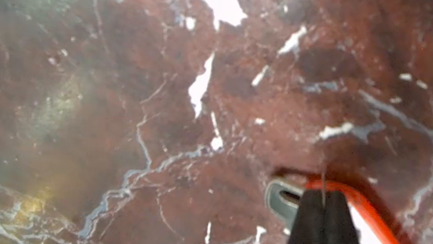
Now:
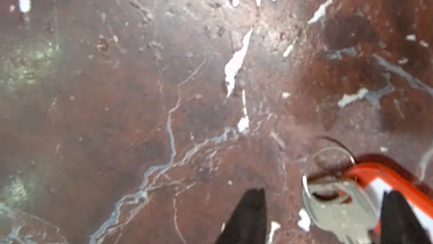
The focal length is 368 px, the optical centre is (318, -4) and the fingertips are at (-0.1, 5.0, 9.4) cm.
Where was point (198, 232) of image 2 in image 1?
[186, 226]
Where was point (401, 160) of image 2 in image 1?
[392, 192]
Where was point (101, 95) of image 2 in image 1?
[64, 104]
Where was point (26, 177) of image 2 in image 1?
[13, 166]
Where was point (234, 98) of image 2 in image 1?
[203, 119]
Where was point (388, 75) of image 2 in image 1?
[377, 112]
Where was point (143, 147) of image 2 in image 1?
[117, 153]
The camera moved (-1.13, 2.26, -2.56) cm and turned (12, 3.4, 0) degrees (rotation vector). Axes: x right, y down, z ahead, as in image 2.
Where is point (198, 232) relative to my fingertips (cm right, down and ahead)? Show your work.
Match in image 1: (186, 226)
Lens distortion: small
Without the rotation = (186, 226) rotated by (-12, -3.4, 0) degrees = (134, 360)
Parallax in y = 360 − 232 = 128 px
Pixels from centre = 360 − (-4) = 364 px
Depth = (focal length × move down − pixels from centre × move ahead) ÷ parallax = (368 × 2.26 − 364 × (-2.56)) ÷ 128 = (831.68 − (-931.84)) ÷ 128 = 1763.52 ÷ 128 = 13.8 cm
Right of the camera ≈ -4.5 cm
Down from the camera ≈ 8.3 cm
From the fingertips = (right, down, depth) − fingertips = (-4.5, 8.3, 13.8) − (-0.1, 5.0, 9.4) = (-4.4, 3.3, 4.4) cm
Would closing now pinch that exact spot? no
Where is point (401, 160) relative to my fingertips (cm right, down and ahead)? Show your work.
Match in image 1: (392, 192)
Lens distortion: small
Without the rotation = (392, 192) rotated by (-12, -3.4, 0) degrees = (379, 302)
Parallax in y = 302 − 160 = 142 px
Pixels from centre = 302 − (-4) = 306 px
Depth = (focal length × move down − pixels from centre × move ahead) ÷ parallax = (368 × 2.26 − 306 × (-2.56)) ÷ 142 = (831.68 − (-783.36)) ÷ 142 = 1615.04 ÷ 142 = 11.4 cm
Right of the camera ≈ 2.6 cm
Down from the camera ≈ 4.8 cm
From the fingertips = (right, down, depth) − fingertips = (2.6, 4.8, 11.4) − (-0.1, 5.0, 9.4) = (2.7, -0.2, 2.0) cm
Would closing now pinch that exact spot? no
